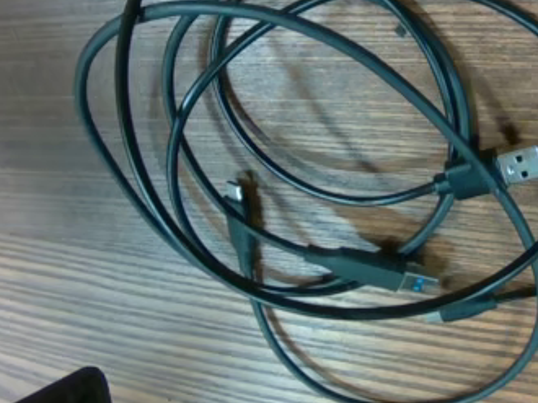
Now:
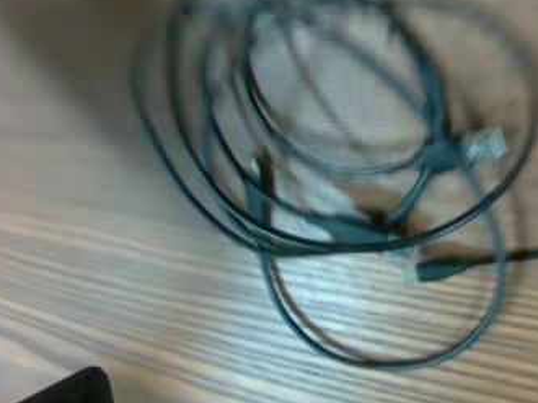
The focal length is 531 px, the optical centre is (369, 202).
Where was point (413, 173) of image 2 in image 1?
[432, 199]
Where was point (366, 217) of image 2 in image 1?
[374, 249]
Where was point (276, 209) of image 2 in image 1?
[265, 243]
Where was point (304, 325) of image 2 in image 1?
[304, 366]
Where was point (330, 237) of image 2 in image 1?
[332, 270]
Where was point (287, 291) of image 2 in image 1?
[284, 329]
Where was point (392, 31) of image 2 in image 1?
[402, 28]
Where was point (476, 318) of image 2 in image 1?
[509, 356]
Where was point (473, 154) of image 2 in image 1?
[508, 176]
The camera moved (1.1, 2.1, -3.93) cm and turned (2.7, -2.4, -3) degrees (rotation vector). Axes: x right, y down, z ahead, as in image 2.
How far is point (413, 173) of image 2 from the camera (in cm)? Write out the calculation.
In image 1: (432, 199)
Lens distortion: small
Without the rotation = (432, 199) rotated by (-2.7, 2.4, 3) degrees = (454, 228)
Disparity in y = 228 - 173 = 55 px
Pixels from centre = 228 - 202 = 26 px
Depth = (focal length * move down - pixels from centre * move ahead) / disparity = (531 * 2.1 - 26 * (-3.93)) / 55 = (1115.1 - (-102.18)) / 55 = 1217.28 / 55 = 22.1 cm
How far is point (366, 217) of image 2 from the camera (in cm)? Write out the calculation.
In image 1: (374, 249)
Lens distortion: small
Without the rotation = (374, 249) rotated by (-2.7, 2.4, 3) degrees = (393, 275)
Disparity in y = 275 - 217 = 58 px
Pixels from centre = 275 - 202 = 73 px
Depth = (focal length * move down - pixels from centre * move ahead) / disparity = (531 * 2.1 - 73 * (-3.93)) / 58 = (1115.1 - (-286.89)) / 58 = 1401.99 / 58 = 24.2 cm
